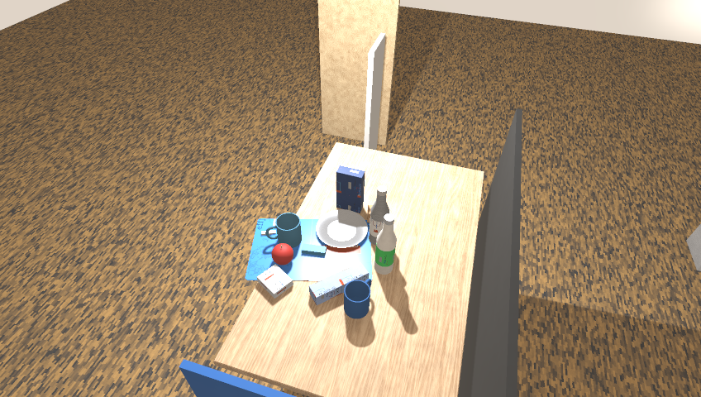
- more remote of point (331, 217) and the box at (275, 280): Point (331, 217).
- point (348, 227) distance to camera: 4.8 feet.
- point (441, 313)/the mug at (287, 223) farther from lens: The mug at (287, 223).
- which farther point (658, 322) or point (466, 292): Point (658, 322).
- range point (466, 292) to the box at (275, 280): 1.9 feet.
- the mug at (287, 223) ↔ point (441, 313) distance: 1.9 feet.
